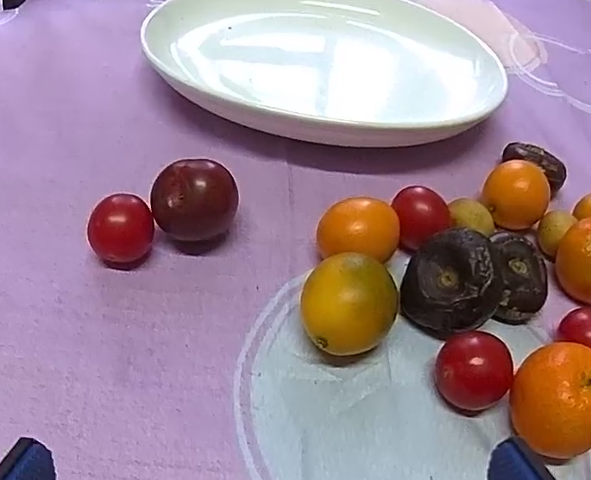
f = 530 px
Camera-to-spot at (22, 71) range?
34.7 centimeters or so.

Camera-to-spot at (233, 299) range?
22.6 centimeters or so.

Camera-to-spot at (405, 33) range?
42.6 centimeters or so.

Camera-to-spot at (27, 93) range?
32.5 centimeters or so.

